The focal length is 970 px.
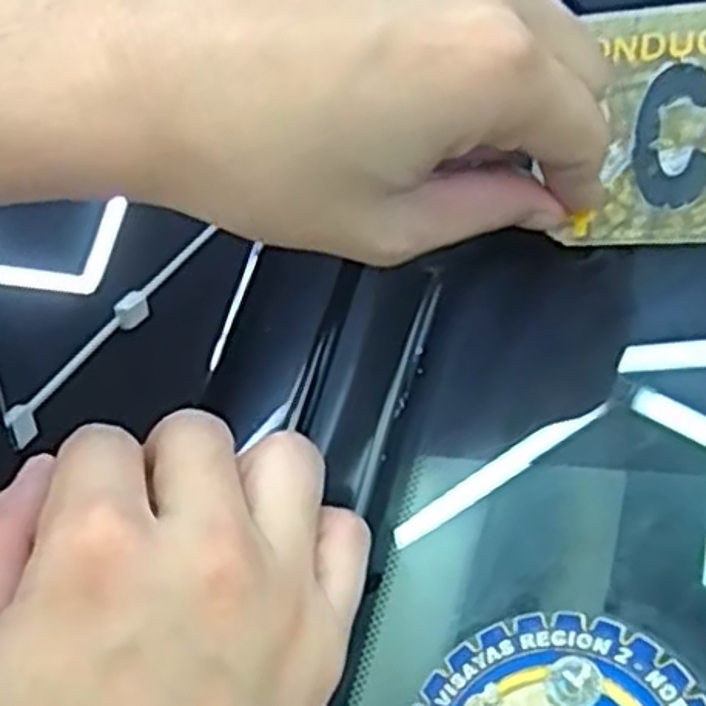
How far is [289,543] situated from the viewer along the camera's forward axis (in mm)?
218

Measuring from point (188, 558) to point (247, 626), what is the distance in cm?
1.9

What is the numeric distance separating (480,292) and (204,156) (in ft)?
0.32

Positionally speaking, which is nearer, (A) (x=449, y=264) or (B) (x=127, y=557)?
(B) (x=127, y=557)

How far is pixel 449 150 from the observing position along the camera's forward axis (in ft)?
0.70

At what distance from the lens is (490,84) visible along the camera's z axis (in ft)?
0.68

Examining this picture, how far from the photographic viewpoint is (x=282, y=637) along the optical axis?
0.675 ft

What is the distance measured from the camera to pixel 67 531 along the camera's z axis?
193 millimetres

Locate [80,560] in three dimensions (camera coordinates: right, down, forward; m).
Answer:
(-0.053, 0.041, 0.190)

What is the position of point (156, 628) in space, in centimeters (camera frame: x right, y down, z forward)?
(-3.9, 5.5, 19.1)

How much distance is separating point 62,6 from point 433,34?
0.07m

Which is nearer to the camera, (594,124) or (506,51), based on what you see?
(506,51)

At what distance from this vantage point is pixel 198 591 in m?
0.20

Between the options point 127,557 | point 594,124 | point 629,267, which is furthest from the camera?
point 629,267

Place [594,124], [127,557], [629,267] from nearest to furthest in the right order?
[127,557] → [594,124] → [629,267]

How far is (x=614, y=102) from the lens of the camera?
29.4 centimetres

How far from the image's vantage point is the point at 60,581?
190 millimetres

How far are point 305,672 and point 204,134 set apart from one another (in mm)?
116

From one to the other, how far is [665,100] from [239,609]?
0.19 m

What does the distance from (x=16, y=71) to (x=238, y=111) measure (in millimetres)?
42

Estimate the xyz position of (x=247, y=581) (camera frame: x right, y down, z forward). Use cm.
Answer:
(-2.2, 4.8, 20.1)

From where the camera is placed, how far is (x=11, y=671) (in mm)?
188
